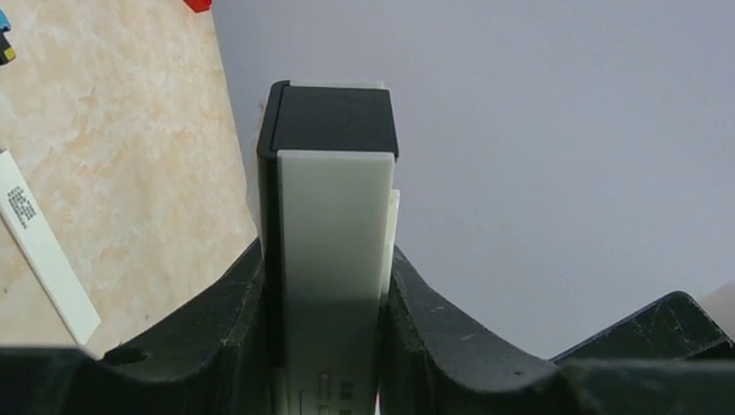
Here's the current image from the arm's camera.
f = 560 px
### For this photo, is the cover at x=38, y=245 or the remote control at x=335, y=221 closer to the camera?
The remote control.

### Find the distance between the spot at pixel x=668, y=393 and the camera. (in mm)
34 mm.

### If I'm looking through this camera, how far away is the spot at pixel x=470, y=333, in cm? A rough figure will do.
9 cm.

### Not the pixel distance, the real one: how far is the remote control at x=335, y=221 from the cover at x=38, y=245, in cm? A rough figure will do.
36 cm.

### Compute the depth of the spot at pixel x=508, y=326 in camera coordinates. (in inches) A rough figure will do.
32 in.

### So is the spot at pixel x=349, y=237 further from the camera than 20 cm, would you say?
No.

